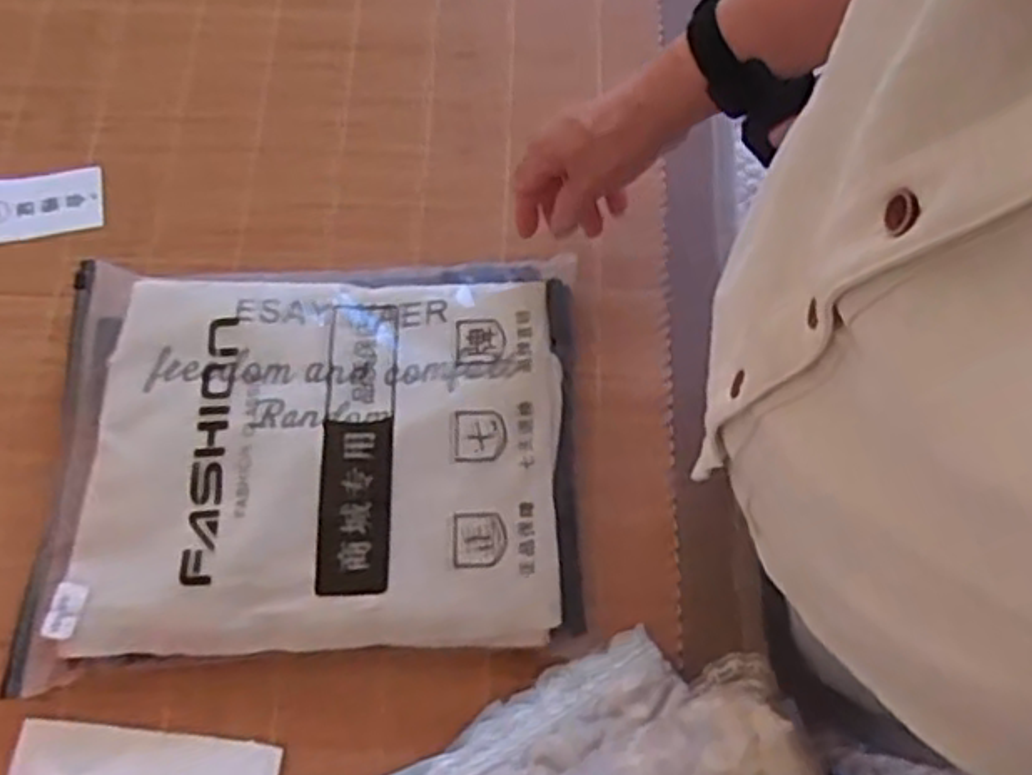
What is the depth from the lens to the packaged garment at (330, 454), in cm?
62.4
